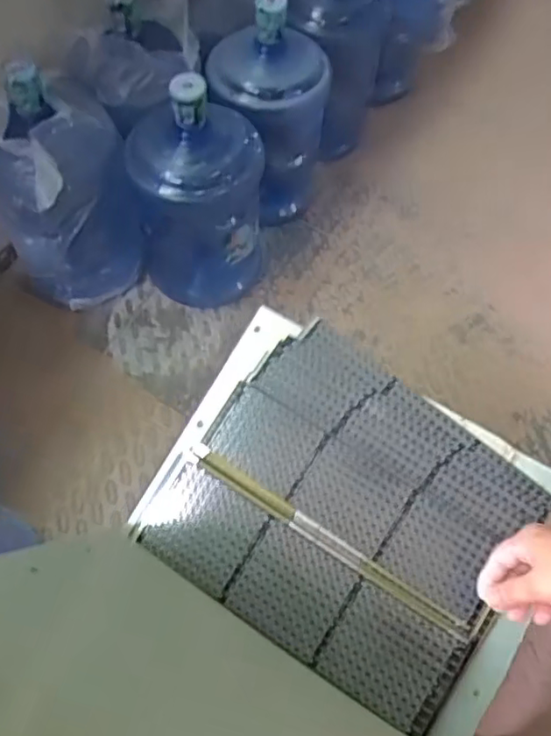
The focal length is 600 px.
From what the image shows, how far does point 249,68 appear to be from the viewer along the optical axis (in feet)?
3.91

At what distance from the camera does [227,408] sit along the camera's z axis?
0.68 m

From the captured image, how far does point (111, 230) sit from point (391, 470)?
794 millimetres

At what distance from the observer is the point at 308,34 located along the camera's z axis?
1318 millimetres

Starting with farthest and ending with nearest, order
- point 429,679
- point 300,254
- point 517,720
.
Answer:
point 300,254 → point 517,720 → point 429,679

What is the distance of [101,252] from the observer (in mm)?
1228

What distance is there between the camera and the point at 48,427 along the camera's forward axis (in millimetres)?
1239

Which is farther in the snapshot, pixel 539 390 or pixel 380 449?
pixel 539 390

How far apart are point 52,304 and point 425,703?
44.14 inches

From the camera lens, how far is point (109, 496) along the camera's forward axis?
114.7 centimetres

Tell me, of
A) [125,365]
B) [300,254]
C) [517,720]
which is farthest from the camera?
[300,254]

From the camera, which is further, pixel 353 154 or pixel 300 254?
pixel 353 154

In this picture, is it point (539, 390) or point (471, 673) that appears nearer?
point (471, 673)

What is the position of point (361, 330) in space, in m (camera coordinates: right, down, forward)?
(0.193, -0.084, 1.338)

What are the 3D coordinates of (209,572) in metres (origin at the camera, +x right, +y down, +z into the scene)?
(-0.069, 0.214, 0.633)

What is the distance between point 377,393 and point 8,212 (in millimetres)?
799

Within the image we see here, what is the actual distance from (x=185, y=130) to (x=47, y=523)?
0.77m

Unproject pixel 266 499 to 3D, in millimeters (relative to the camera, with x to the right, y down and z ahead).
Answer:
(-9, 142, 651)

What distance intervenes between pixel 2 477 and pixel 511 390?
1.07 m

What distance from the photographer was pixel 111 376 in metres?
1.28

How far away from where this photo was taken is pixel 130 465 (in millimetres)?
1175

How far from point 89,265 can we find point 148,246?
12.9 cm

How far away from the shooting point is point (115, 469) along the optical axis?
46.16 inches
